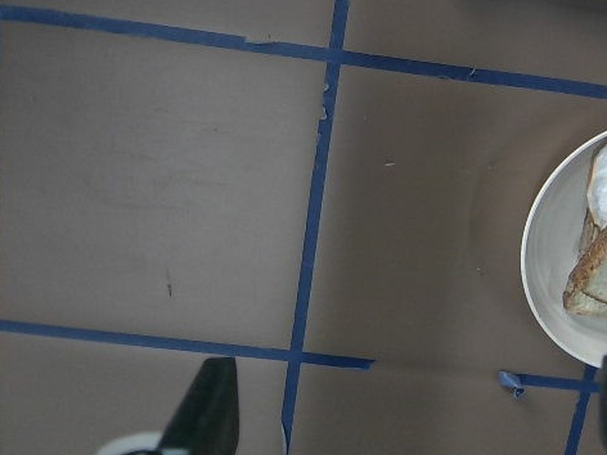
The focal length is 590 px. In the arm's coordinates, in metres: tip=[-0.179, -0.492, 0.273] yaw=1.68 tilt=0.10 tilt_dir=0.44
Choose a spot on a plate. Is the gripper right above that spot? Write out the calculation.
Plate: pixel (590, 338)
Where the gripper would land: (371, 156)
Offset right in the picture ≈ 0.173 m
Offset up in the picture ≈ -0.148 m
Picture right, in the arm's axes = (cos(yaw), sin(yaw)) = (cos(1.68), sin(1.68)) = (-0.109, 0.994)
Picture up, in the arm's axes = (-sin(yaw), cos(yaw)) = (-0.994, -0.109)
Move = offset right × picture right + offset up × picture up = 0.173 × (-0.109, 0.994) + (-0.148) × (-0.994, -0.109) = (0.128, 0.188) m
Target = tip + move = (-0.179, -0.492) + (0.128, 0.188) = (-0.051, -0.304) m
Length of the move = √(0.128² + 0.188²) = 0.227 m
Lined up (within 0.02 m)? 0.227 ≥ 0.02, so no
